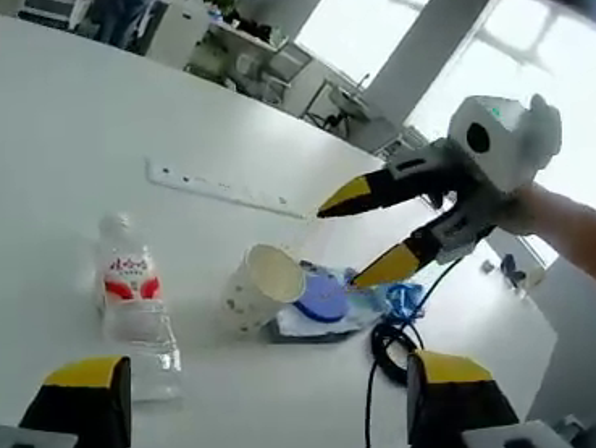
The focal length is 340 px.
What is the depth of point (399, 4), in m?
3.10
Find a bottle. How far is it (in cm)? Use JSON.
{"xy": [136, 321], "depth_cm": 22.7}
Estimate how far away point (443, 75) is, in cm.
255.6
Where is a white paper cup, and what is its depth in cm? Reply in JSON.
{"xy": [268, 280], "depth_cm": 31.6}
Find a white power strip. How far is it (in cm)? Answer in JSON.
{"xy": [160, 172], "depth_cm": 48.2}
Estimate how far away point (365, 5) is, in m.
3.48
